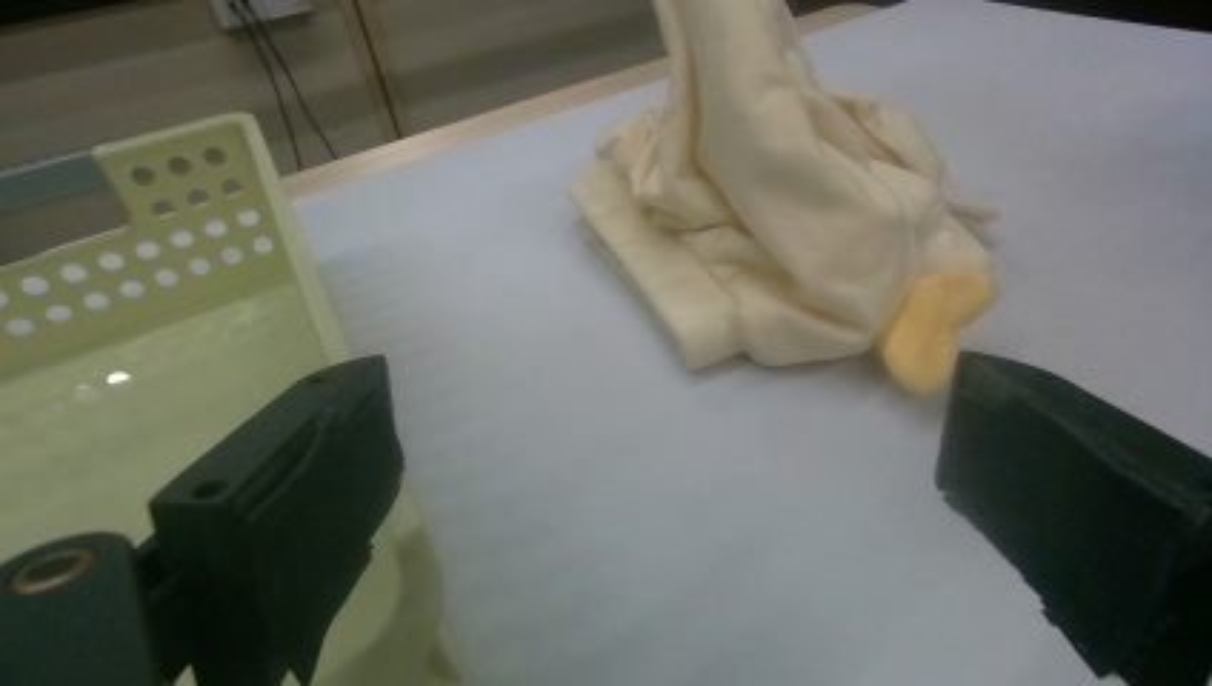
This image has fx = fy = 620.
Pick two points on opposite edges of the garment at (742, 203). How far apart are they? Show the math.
Actual size: about 12.9 cm
Opposite edges: (637, 290), (866, 101)
Size in pixels = sqrt((866 - 637)^2 + (290 - 101)^2) = 297 px
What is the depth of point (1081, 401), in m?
0.072
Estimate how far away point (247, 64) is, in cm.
120.9
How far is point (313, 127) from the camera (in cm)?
133.3
